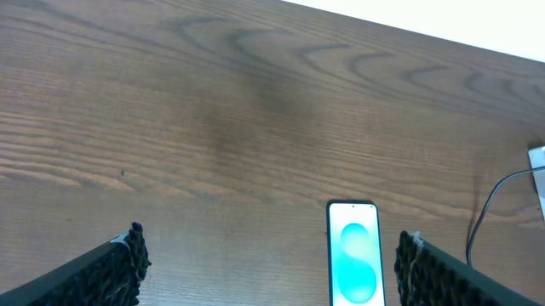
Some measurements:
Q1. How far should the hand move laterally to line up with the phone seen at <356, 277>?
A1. right by 10.9 centimeters

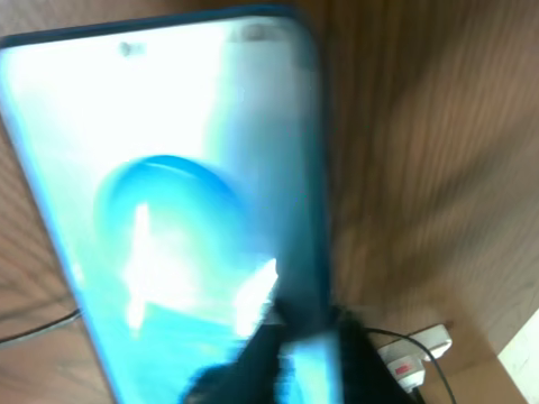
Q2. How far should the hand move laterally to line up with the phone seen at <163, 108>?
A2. left by 3.4 centimeters

